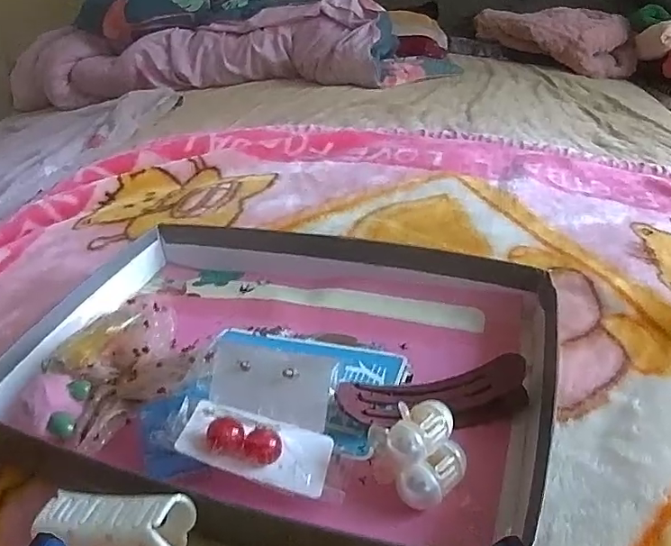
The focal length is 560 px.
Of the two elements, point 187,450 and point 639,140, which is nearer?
point 187,450

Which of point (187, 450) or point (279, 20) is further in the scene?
point (279, 20)

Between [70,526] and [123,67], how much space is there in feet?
4.62

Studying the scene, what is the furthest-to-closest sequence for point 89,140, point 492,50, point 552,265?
point 492,50, point 89,140, point 552,265

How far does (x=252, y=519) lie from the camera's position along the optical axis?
19.6cm

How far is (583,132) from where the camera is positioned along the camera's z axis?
87.4cm

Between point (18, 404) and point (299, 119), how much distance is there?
0.76 metres

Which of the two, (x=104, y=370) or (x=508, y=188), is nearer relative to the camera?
(x=104, y=370)

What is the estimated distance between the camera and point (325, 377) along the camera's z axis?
0.27 m

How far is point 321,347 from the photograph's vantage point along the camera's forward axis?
33.9 cm

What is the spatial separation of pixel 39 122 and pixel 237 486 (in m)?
1.31

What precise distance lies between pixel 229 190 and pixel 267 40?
848 mm

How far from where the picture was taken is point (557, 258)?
0.45 metres

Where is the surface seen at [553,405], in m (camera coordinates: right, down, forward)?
(0.103, 0.057, 0.239)

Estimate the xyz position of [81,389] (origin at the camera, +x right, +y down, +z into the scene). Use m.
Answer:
(-0.139, 0.060, 0.275)

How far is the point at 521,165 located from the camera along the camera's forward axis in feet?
2.12

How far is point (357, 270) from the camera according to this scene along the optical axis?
39.8cm

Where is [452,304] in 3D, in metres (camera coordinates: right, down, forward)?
(0.080, 0.019, 0.375)

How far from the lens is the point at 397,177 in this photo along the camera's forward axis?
2.013ft

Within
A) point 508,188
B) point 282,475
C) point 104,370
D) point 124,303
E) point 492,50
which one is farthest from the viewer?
point 492,50

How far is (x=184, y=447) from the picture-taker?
0.761 ft

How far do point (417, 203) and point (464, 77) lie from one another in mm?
881

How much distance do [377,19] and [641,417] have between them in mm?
1125
